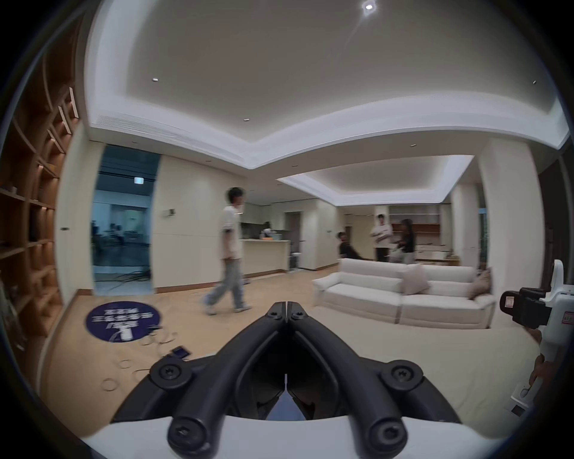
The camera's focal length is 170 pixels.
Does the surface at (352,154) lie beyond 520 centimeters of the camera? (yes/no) No
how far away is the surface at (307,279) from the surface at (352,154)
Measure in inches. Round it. That's roughly 125 inches.
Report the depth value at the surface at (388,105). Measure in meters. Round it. Its depth is about 1.44 meters.
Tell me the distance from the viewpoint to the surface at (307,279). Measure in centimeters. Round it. Depth: 428 centimeters.
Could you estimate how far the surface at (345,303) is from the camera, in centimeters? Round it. Around 215 centimeters.
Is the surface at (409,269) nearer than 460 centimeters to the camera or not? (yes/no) Yes
